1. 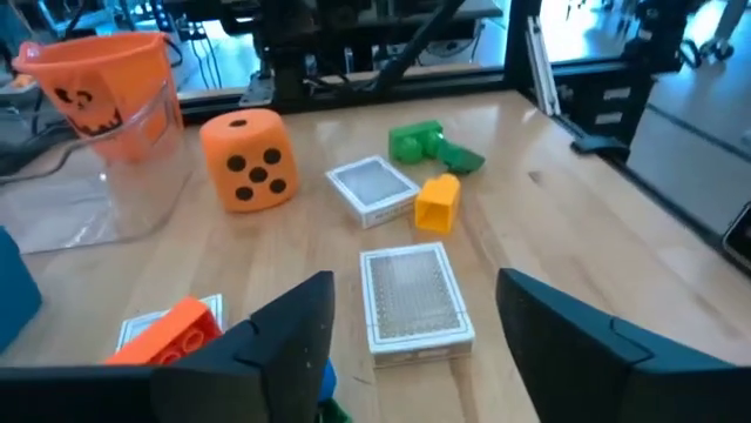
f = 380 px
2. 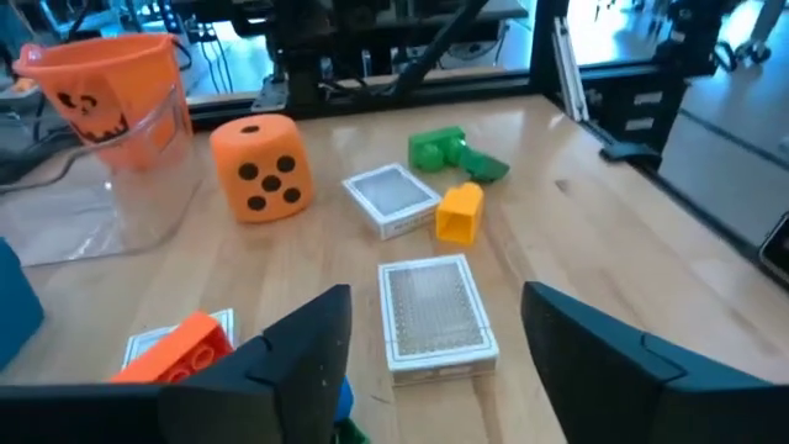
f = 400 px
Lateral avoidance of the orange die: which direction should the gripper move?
right
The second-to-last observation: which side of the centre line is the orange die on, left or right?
left
